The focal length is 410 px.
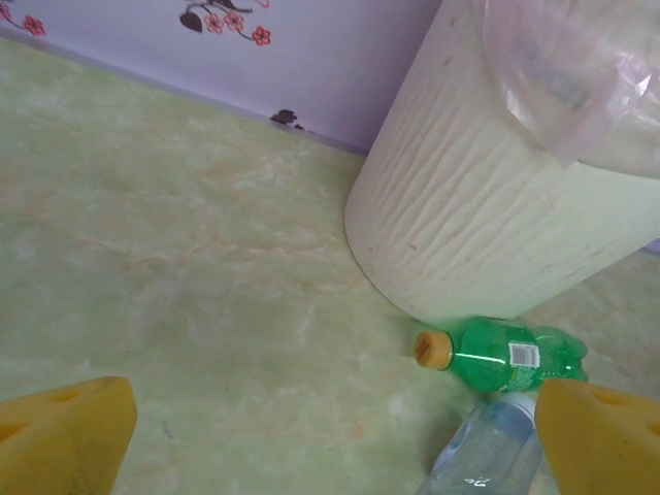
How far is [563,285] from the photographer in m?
0.32

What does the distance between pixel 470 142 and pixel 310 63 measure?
0.891 feet

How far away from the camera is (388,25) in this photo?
432 mm

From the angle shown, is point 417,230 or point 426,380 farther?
point 426,380

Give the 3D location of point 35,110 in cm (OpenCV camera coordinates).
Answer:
(-26.7, -12.4, 36.3)

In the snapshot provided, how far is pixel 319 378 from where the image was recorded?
31.2 centimetres

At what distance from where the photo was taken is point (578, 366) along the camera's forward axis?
0.35 metres

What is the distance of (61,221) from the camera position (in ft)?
1.02

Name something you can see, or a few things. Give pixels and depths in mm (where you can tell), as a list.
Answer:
- clear bottle [485, 449]
- green bottle [506, 357]: 319 mm

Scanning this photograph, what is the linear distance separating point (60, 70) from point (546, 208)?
0.46 m

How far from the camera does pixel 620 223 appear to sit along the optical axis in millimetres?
245

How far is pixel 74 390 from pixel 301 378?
0.24 meters

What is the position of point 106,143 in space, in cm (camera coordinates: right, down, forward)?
(-20.6, -9.5, 37.2)

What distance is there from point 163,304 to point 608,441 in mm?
289

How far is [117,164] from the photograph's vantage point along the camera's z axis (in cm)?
36.2

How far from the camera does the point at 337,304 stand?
36.1 centimetres

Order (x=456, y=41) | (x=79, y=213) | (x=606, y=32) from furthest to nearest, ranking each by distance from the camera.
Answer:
(x=79, y=213) > (x=456, y=41) > (x=606, y=32)
